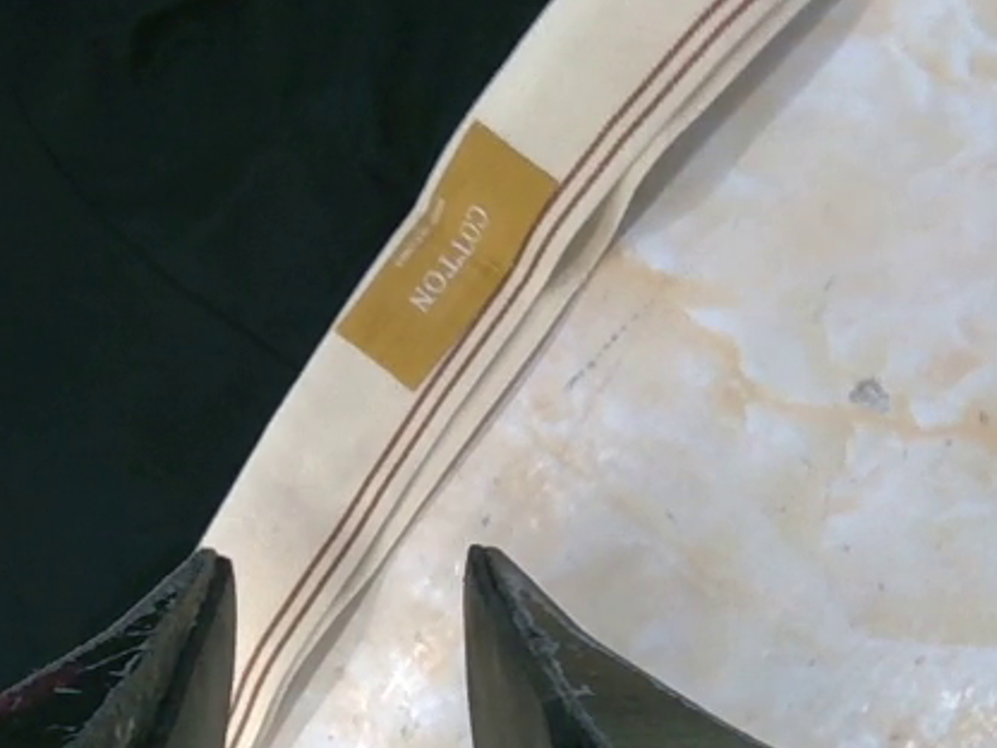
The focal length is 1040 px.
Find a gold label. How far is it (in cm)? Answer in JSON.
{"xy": [415, 312], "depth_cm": 23.0}
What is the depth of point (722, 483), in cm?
21.3
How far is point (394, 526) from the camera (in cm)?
23.5
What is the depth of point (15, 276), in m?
0.27
